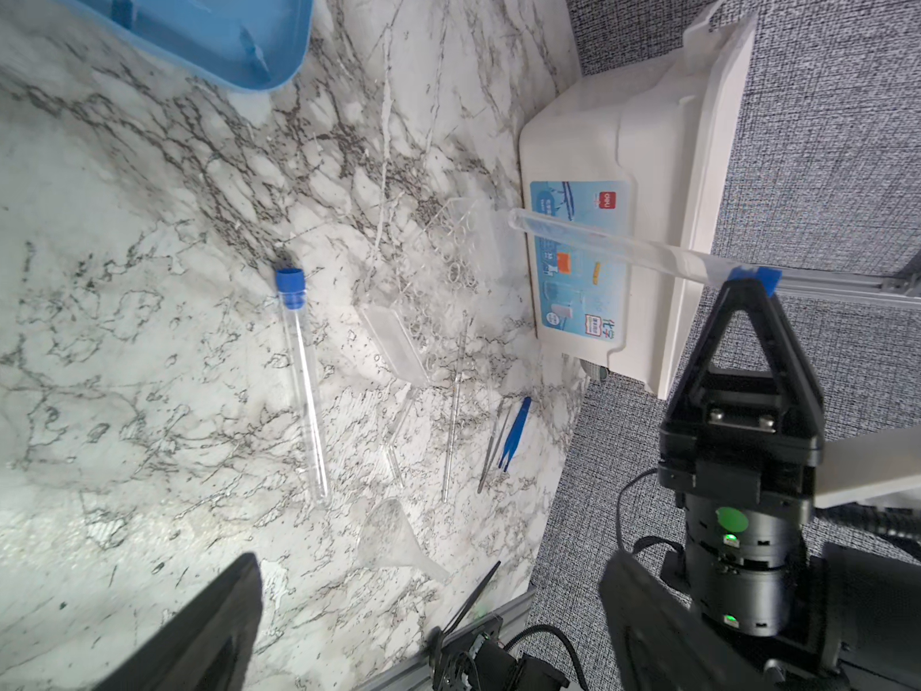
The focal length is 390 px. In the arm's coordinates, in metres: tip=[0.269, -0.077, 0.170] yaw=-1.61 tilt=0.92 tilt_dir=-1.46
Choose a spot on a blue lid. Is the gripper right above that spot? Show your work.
Blue lid: pixel (239, 41)
Where the gripper would land: (159, 393)
Offset right in the picture ≈ 0.060 m
Offset up in the picture ≈ 0.147 m
Picture right, in the arm's axes = (cos(yaw), sin(yaw)) = (cos(-1.61), sin(-1.61)) = (-0.039, -0.999)
Picture up, in the arm's axes = (-sin(yaw), cos(yaw)) = (0.999, -0.039)
Move = offset right * picture right + offset up * picture up = 0.060 * (-0.039, -0.999) + 0.147 * (0.999, -0.039) = (0.145, -0.066) m
Goal = tip + move = (0.269, -0.077) + (0.145, -0.066) = (0.414, -0.143) m
Distance to move = sqrt(0.145^2 + (-0.066)^2) = 0.159 m
Lined up (within 0.02 m)? 0.159 >= 0.02, so no
